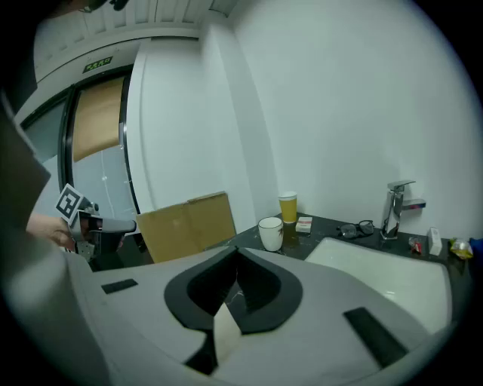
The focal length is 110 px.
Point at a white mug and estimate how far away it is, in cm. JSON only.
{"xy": [271, 234], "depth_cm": 31.6}
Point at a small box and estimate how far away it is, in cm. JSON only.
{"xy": [305, 224], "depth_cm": 40.5}
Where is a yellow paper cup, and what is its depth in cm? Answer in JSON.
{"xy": [287, 208], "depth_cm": 47.0}
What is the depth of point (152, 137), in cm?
58.6
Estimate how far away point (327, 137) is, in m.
0.36
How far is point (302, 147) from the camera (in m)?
0.46
